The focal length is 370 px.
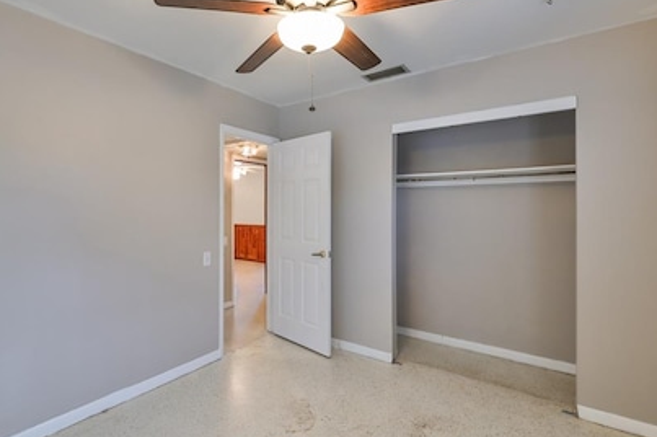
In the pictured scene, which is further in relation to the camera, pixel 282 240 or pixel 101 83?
pixel 282 240

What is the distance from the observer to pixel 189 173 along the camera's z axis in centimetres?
291

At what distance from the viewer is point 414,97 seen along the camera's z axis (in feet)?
10.8

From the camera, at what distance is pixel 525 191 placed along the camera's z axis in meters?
3.69

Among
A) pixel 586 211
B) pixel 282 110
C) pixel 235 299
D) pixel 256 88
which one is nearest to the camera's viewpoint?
pixel 586 211

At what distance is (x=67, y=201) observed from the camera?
2.06 m

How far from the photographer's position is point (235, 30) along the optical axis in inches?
88.0

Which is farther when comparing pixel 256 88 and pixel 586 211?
pixel 256 88

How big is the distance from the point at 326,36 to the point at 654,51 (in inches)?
85.0

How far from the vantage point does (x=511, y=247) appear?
3780 millimetres

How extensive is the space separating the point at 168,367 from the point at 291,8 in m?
2.63

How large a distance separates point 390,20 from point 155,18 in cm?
142

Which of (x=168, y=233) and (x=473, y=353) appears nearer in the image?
(x=168, y=233)

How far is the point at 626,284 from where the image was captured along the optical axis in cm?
267

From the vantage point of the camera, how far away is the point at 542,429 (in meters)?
2.65

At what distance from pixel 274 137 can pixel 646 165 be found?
2.78 metres

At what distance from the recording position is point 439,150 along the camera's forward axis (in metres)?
4.03

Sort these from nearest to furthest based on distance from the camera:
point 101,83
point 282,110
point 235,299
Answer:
point 101,83
point 282,110
point 235,299

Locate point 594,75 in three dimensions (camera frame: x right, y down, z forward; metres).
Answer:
(1.62, -0.92, 2.71)

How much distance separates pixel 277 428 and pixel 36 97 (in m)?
2.47

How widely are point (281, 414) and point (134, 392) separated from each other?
1058 mm

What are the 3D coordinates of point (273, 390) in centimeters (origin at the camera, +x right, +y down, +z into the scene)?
(-45, 126, 280)

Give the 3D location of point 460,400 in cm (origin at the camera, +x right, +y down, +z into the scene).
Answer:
(86, 125, 292)
